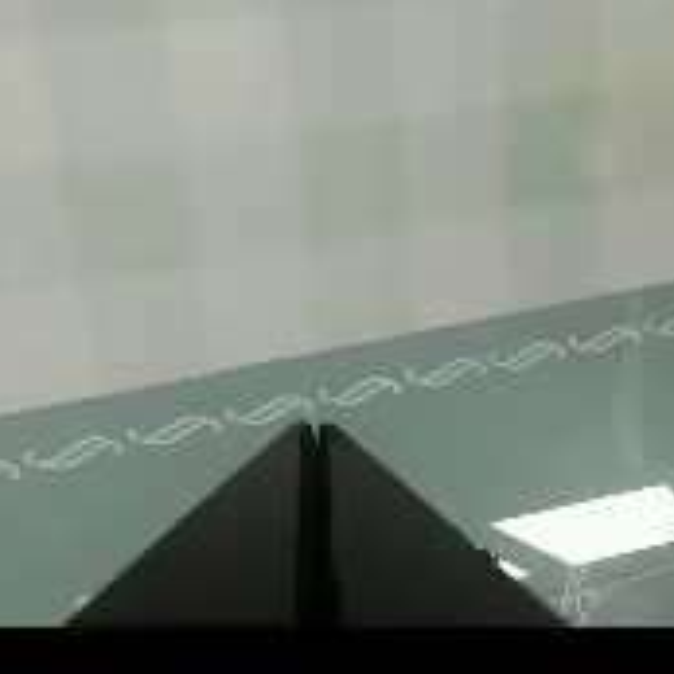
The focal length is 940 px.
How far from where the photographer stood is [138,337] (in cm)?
31.8

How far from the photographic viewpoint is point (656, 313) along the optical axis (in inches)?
14.91

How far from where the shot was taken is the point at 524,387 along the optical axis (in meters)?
0.37

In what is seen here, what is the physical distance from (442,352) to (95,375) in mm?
127

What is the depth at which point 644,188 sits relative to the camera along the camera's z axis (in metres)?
0.36

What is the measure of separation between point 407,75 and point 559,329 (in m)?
0.12

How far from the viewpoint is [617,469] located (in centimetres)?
39.2

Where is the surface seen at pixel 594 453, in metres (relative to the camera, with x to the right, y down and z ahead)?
(0.106, 0.048, 0.386)

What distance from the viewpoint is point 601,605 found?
16.03 inches

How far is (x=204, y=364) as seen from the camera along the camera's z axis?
0.33m

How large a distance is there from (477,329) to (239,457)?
3.99 inches

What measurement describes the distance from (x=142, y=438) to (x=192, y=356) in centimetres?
3.4

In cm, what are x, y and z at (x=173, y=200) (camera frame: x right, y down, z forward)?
(-5.4, -4.5, 31.0)

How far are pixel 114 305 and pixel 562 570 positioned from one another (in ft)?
0.71

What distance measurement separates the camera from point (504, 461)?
374 millimetres

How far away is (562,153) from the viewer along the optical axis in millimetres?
348

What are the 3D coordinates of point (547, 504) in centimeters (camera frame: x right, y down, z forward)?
(8.6, 6.9, 38.6)

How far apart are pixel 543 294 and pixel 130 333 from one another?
0.16 metres
